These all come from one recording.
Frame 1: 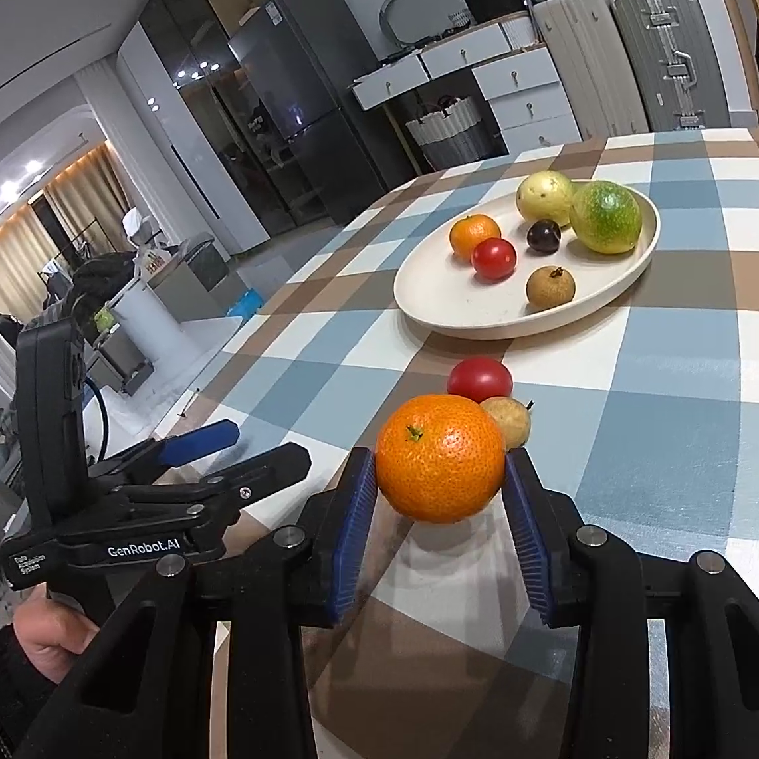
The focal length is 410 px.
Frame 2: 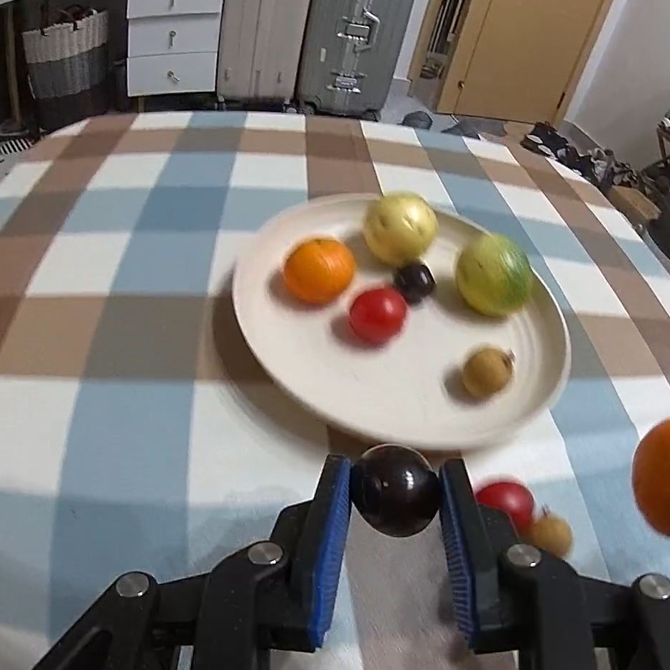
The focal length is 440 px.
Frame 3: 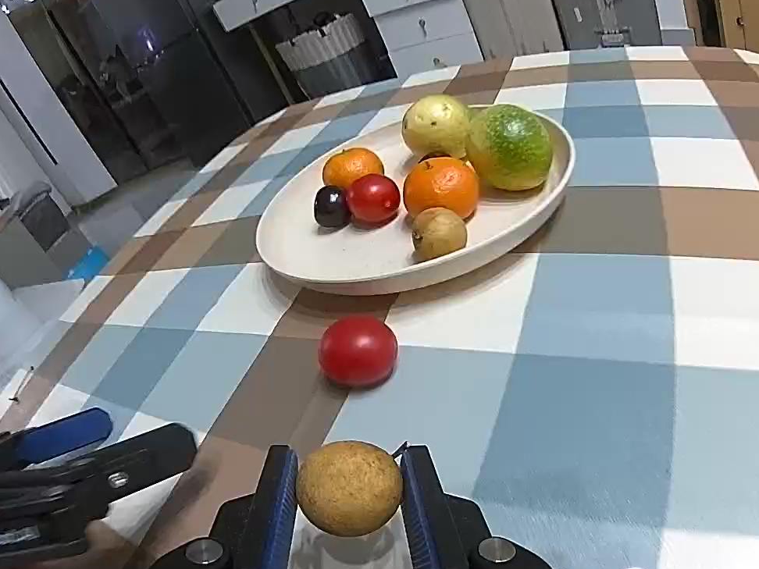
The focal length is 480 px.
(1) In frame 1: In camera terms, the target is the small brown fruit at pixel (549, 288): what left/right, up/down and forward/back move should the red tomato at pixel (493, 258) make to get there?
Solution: 2.4 cm right, 3.0 cm down and 5.4 cm back.
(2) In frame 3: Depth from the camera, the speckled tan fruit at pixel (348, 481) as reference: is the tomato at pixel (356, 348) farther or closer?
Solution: Farther.
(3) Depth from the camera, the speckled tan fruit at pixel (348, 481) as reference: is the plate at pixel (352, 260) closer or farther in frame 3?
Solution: Farther.
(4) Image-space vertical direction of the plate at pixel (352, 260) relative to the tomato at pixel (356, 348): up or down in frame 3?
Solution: Up.
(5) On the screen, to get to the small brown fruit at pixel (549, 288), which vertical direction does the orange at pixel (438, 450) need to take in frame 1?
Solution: Up.
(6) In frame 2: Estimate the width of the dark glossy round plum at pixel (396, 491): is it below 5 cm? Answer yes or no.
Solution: Yes.
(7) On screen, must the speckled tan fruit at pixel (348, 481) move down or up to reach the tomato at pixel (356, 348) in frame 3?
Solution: Up.
